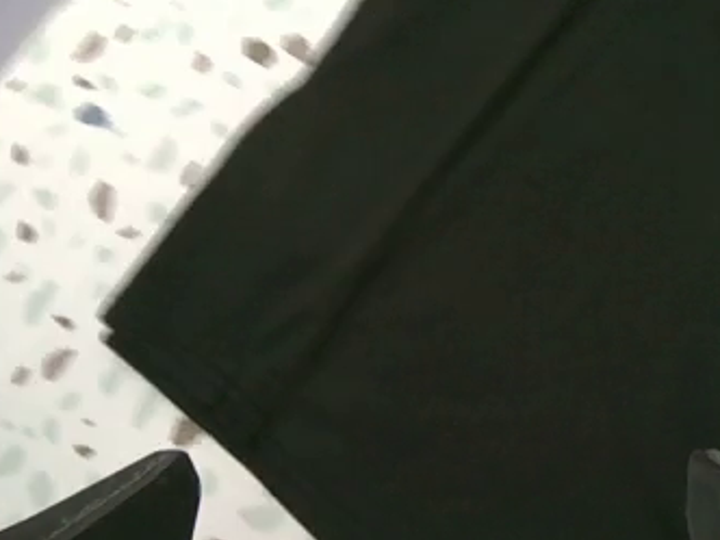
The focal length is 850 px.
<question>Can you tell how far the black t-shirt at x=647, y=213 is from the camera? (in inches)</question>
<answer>Roughly 14.4 inches.</answer>
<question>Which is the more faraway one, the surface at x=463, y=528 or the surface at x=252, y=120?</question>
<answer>That would be the surface at x=252, y=120.</answer>
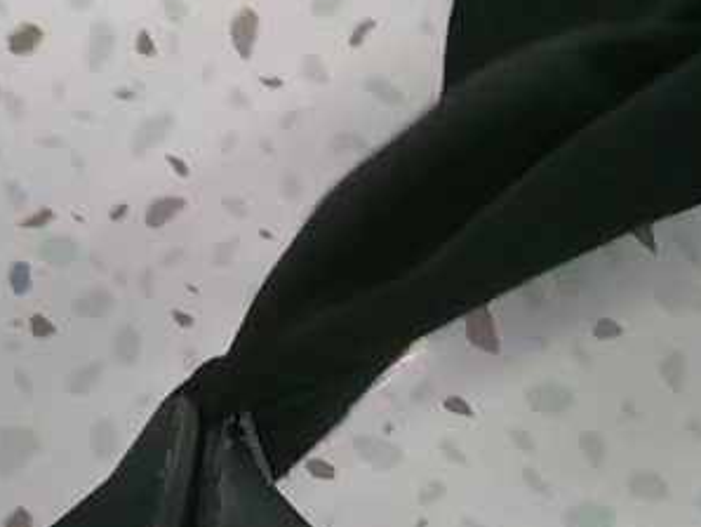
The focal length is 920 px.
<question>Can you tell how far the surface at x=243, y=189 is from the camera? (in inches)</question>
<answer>Roughly 16.3 inches.</answer>
